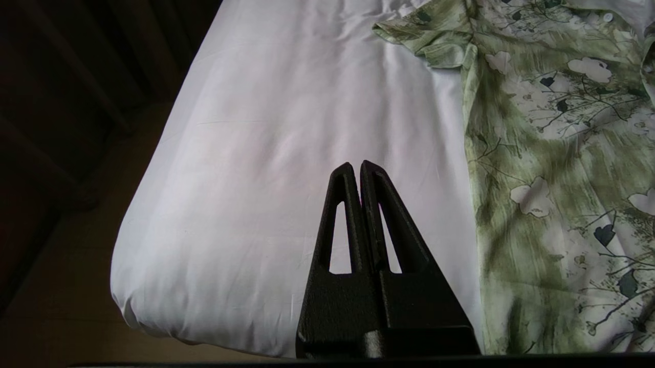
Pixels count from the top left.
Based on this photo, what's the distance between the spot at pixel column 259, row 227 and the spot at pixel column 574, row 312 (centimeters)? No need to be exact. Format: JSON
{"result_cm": 29}
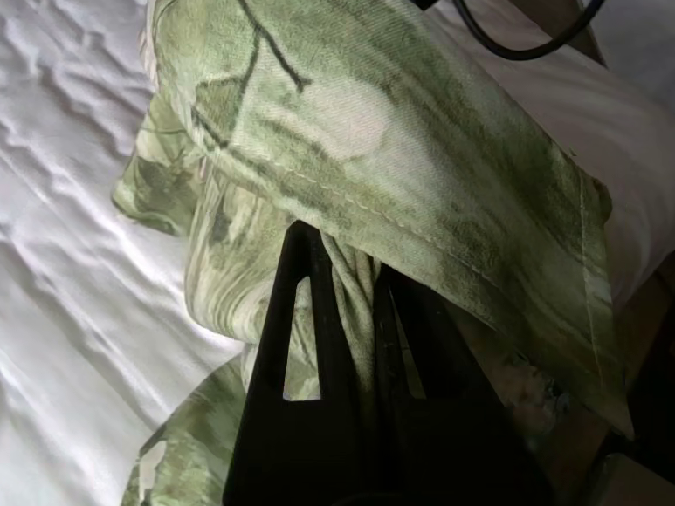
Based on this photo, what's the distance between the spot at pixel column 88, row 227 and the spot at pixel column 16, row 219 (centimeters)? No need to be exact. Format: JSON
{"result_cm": 6}
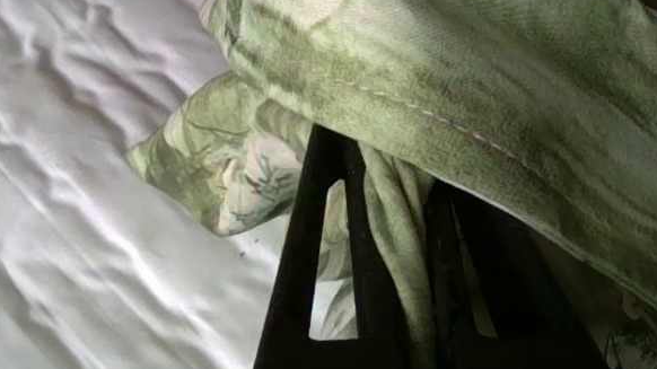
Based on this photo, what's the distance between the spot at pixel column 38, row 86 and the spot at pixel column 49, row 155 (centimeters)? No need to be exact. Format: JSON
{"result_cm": 7}
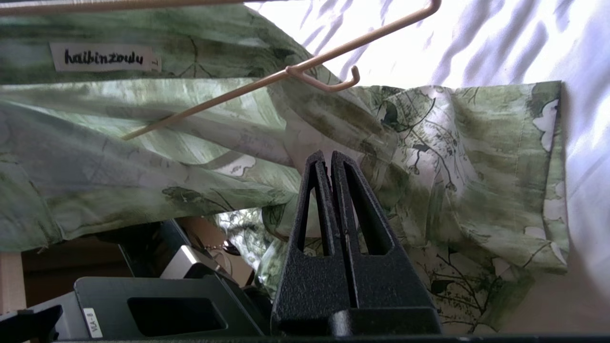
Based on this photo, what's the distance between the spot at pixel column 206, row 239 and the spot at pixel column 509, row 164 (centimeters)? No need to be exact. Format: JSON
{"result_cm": 61}
